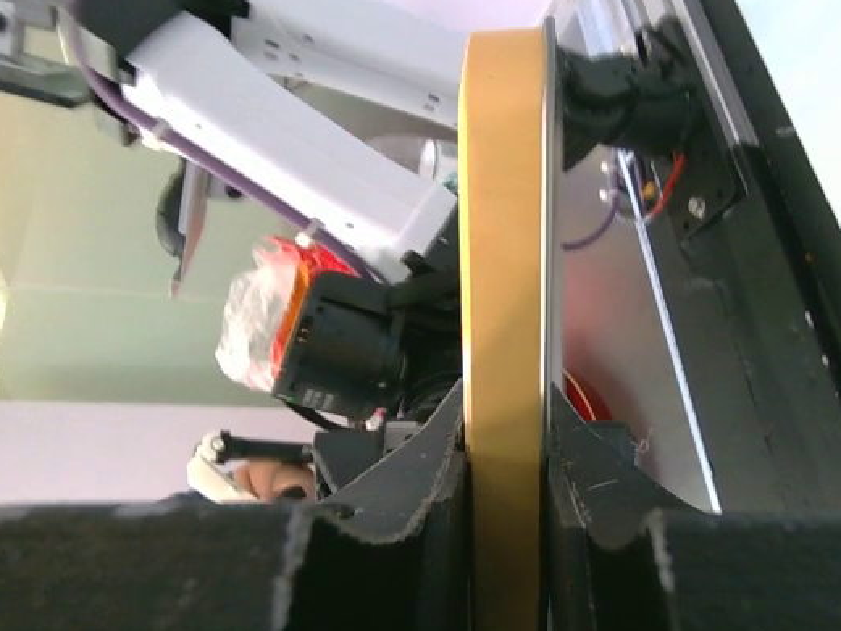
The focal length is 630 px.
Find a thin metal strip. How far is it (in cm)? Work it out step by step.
Pixel: (502, 105)
Opposite edges: (464, 358), (551, 358)
Size in the image = 551 - 464 = 87 px
Real size ≈ 1.3 cm
Distance from the camera = focal length * real size / size in the image = 630 * 1.3 / 87 = 9.4 cm
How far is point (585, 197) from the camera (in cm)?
65.6
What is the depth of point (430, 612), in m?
0.057
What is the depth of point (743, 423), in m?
0.433
